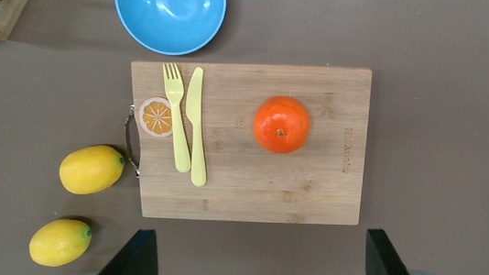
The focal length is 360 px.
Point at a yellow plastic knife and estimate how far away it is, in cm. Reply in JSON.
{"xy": [195, 87], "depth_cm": 48.9}
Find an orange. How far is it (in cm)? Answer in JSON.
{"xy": [283, 119], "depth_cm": 44.3}
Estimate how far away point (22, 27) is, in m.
0.48
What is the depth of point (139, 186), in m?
0.54
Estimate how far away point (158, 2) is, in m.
0.46
